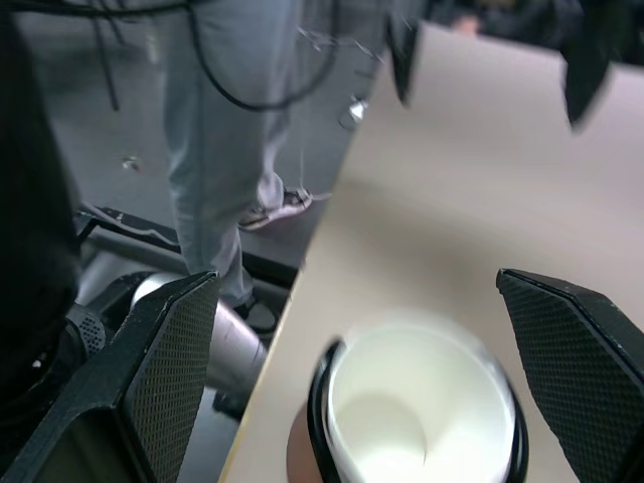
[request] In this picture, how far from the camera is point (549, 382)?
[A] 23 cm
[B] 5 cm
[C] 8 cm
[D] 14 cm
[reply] [C] 8 cm
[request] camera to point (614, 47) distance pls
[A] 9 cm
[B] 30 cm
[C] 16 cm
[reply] [C] 16 cm
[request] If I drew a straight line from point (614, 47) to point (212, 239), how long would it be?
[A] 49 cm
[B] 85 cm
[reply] [B] 85 cm
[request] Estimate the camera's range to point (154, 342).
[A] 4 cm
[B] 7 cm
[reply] [B] 7 cm
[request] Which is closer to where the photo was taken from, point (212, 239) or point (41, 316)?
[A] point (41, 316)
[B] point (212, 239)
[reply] [A] point (41, 316)
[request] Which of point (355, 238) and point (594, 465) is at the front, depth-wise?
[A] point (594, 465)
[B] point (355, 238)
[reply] [A] point (594, 465)
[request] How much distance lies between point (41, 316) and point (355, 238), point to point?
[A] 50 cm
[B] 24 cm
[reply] [B] 24 cm
